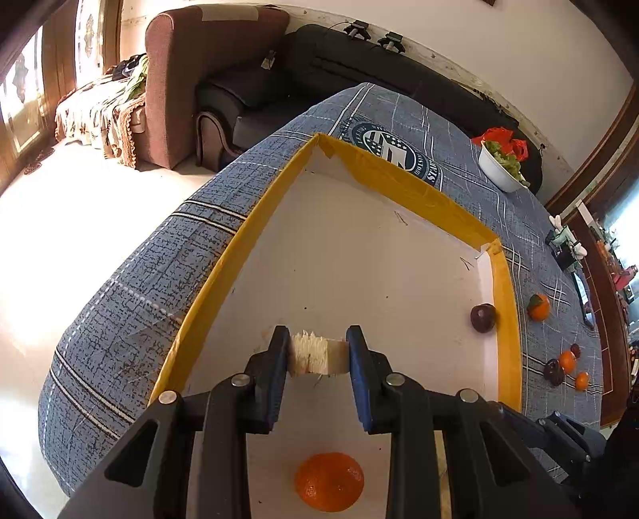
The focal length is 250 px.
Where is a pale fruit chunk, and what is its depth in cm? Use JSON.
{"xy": [318, 354], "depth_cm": 10.4}
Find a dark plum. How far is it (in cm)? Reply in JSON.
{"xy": [482, 317], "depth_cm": 18.1}
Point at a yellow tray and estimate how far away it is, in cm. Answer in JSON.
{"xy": [504, 319], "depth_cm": 17.8}
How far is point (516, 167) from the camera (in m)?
0.40
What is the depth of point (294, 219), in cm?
18.5
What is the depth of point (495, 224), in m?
0.30
